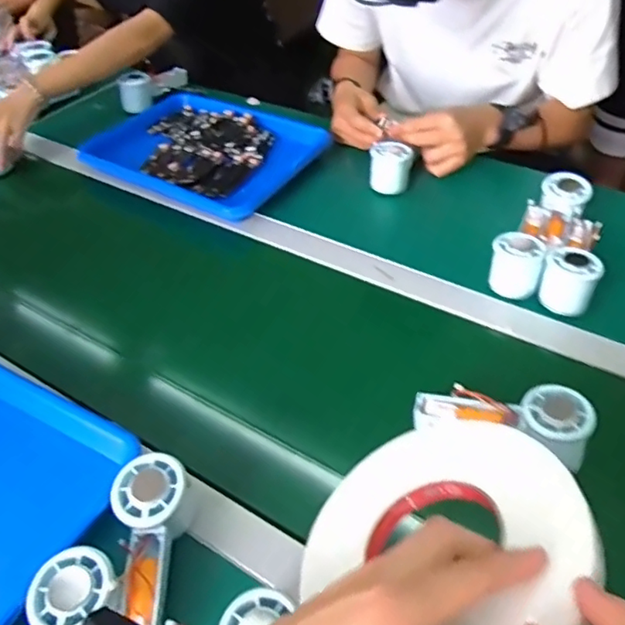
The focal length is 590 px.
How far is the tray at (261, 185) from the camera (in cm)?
93.9
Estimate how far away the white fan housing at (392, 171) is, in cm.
85.4
